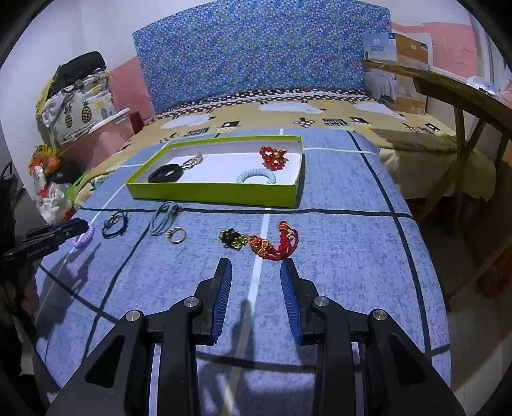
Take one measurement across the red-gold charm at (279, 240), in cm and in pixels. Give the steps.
Real size ≈ 4.8 cm
Endpoints: (255, 253), (297, 232)
Size in pixels = √((297 − 255)² + (253 − 232)²) = 47 px
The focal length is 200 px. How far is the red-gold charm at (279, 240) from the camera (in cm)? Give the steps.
Depth = focal length × real size ÷ size in pixels = 200 × 4.8 ÷ 47 = 20.4 cm
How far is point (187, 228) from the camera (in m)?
0.227
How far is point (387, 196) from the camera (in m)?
0.221
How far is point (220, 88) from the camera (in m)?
1.219
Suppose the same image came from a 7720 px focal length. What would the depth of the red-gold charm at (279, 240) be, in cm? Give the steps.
Depth = focal length × real size ÷ size in pixels = 7720 × 4.8 ÷ 47 = 788.4 cm
